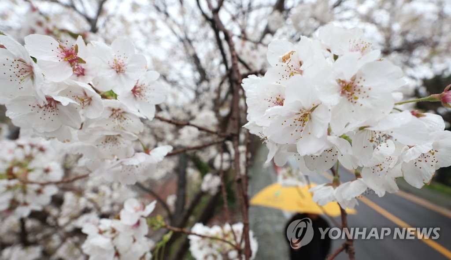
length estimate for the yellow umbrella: 3.1 ft
